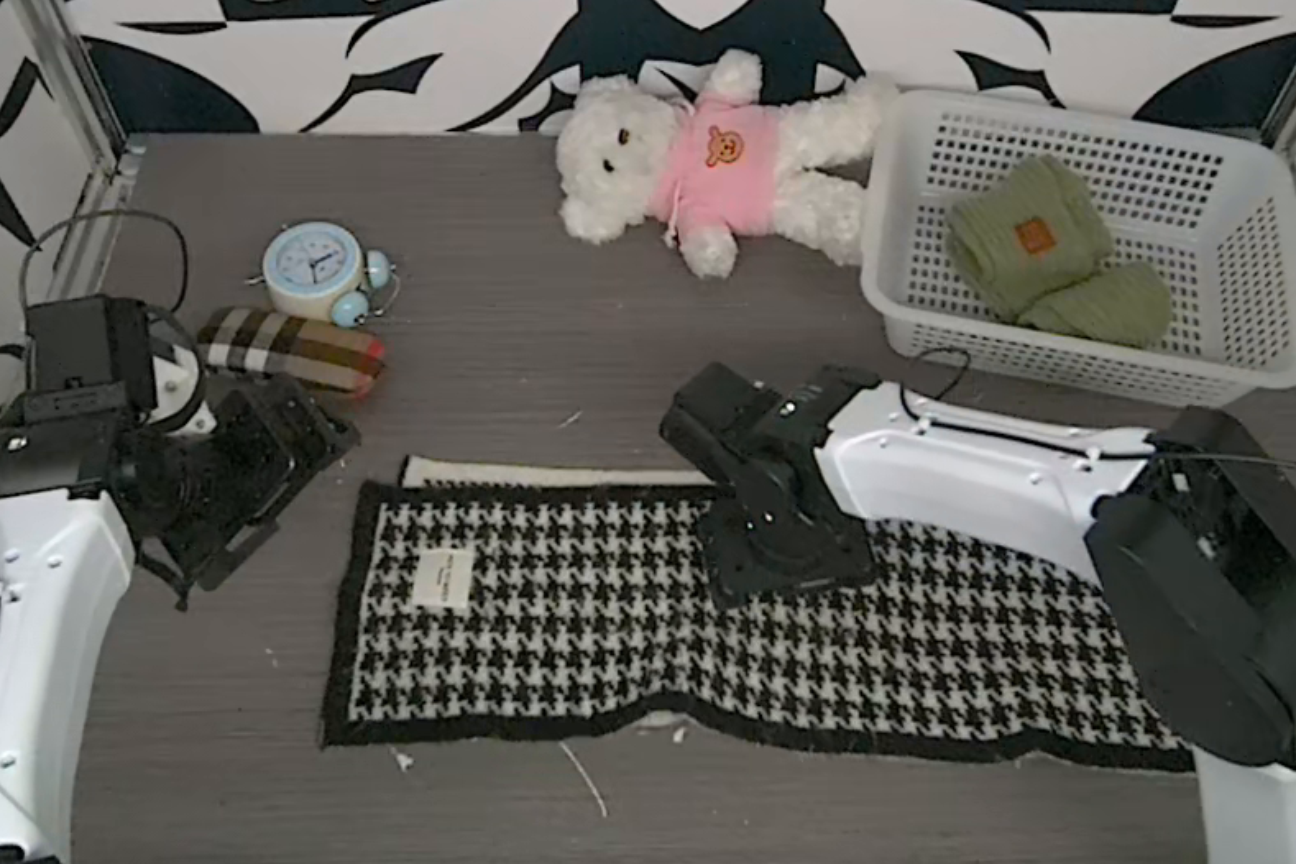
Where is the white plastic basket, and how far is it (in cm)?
(1150, 257), 112.6 cm
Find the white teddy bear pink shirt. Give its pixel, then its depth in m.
(720, 163), 1.093 m
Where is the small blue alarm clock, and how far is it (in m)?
(307, 266), 1.065 m
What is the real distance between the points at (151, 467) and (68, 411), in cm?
5.6
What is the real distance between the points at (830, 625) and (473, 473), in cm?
29.9
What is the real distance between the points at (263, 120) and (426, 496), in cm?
48.5
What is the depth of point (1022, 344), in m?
0.99
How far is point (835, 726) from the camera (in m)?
0.86
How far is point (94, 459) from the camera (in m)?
0.56
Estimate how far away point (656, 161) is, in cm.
108.9
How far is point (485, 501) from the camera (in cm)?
96.3
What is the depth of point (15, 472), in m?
0.56
